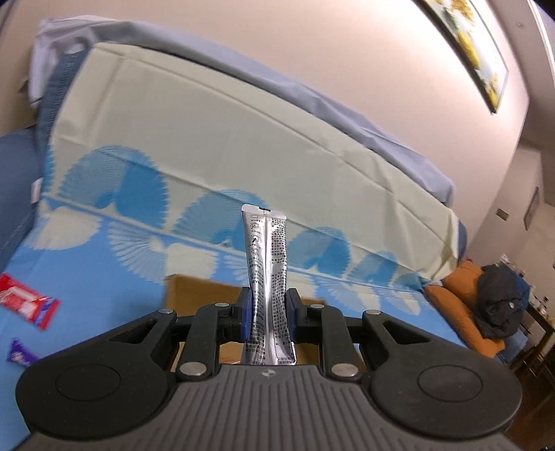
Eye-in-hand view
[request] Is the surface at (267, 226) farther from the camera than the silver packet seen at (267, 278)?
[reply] Yes.
